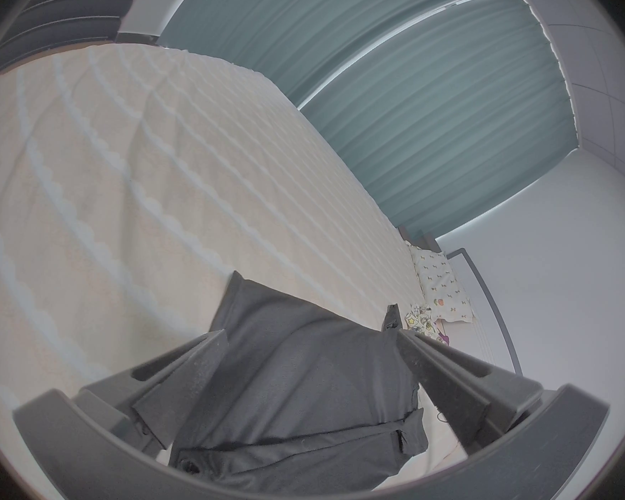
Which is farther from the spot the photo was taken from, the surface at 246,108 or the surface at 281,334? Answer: the surface at 246,108
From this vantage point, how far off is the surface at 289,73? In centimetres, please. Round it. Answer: 101 cm
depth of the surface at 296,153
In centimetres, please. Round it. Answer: 55 cm
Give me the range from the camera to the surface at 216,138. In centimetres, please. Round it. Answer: 28 cm
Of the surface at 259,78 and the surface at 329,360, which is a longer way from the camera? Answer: the surface at 259,78
